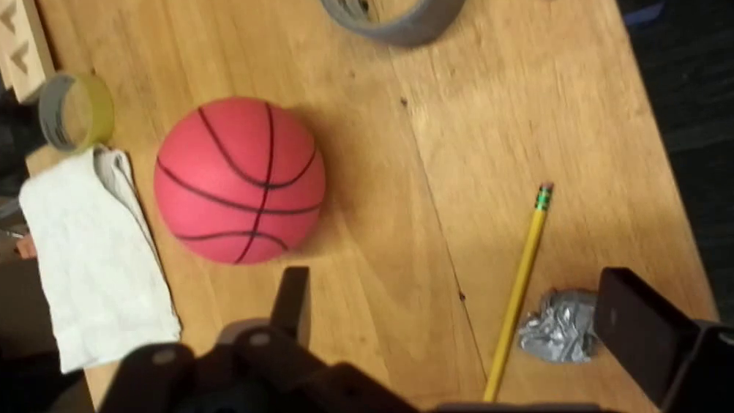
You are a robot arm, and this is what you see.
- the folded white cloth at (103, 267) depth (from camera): 54 centimeters
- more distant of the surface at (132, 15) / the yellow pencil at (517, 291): the surface at (132, 15)
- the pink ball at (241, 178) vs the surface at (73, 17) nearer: the pink ball at (241, 178)
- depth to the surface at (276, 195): 34 centimeters
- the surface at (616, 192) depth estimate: 33 centimeters
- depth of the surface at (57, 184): 55 centimeters
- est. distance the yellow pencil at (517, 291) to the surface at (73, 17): 50 centimeters
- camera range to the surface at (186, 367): 10 centimeters
